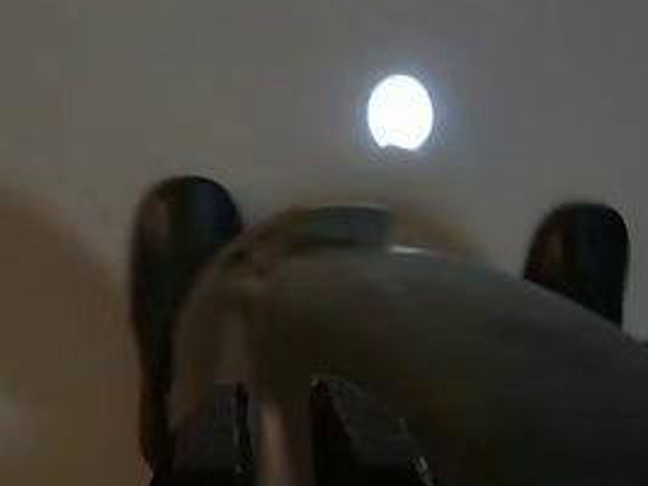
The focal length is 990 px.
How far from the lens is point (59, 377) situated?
1.963 feet

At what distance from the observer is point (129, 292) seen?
23.79 inches

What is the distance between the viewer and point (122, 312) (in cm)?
60.4

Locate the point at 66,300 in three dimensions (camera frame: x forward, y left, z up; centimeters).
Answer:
(59.4, 15.7, -3.5)

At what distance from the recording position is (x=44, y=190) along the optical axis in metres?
0.582

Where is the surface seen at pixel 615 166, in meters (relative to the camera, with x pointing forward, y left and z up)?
(0.686, -0.191, 0.049)

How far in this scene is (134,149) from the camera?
0.593m

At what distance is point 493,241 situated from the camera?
2.194 feet

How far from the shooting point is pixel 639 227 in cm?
69.7

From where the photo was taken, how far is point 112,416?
2.000 ft

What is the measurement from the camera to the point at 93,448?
0.609 meters
